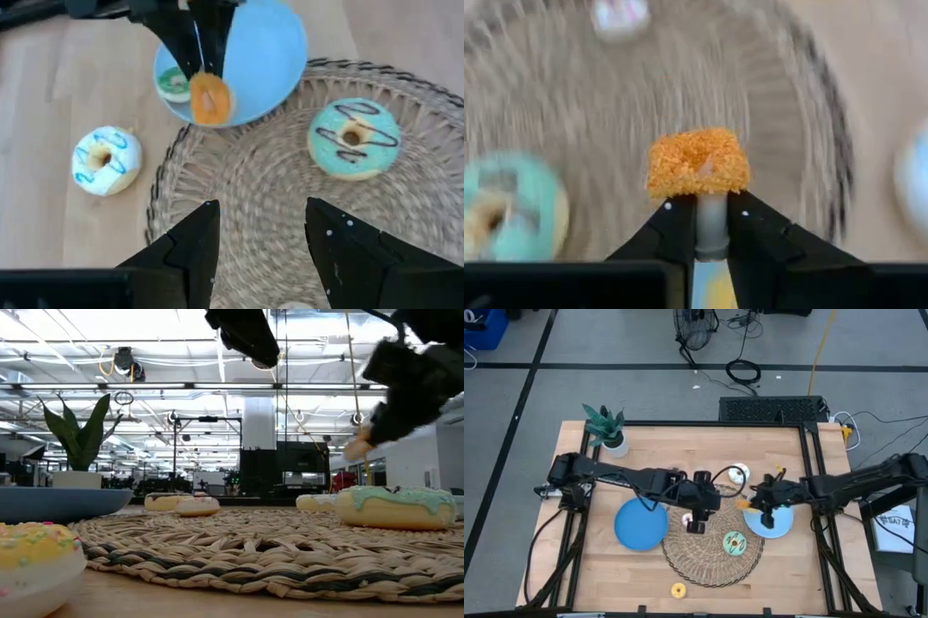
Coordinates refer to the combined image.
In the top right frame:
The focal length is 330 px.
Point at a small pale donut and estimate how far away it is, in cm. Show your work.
Pixel: (620, 11)
Edges: (591, 19), (648, 7)
Size in the image = sqrt((648 - 591)**2 + (19 - 7)**2) = 58 px
Physical size ~ 4.6 cm
Depth = focal length * physical size / size in the image = 330 * 4.6 / 58 = 26.2 cm
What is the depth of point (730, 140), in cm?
11.1
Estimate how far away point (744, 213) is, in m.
0.08
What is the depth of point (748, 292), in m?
0.08
